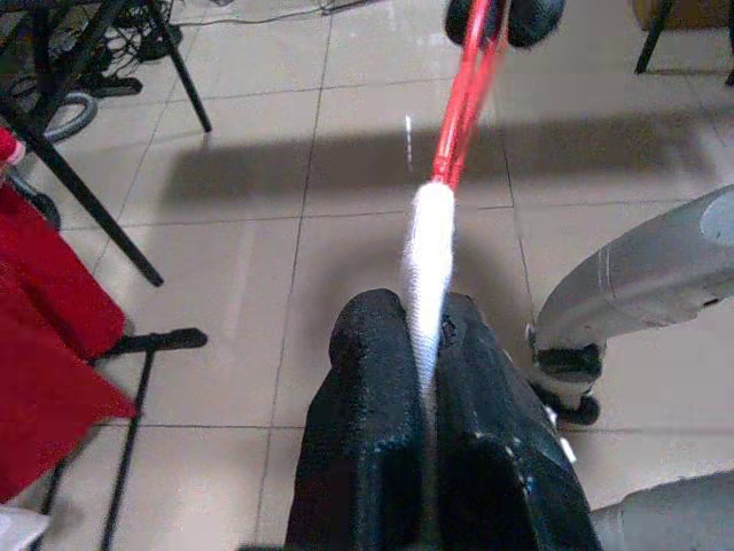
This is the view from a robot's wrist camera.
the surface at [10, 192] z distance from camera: 67 cm
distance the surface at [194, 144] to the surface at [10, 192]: 79 cm
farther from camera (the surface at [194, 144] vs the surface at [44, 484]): the surface at [194, 144]
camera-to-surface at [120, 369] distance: 105 cm
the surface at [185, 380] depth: 102 cm
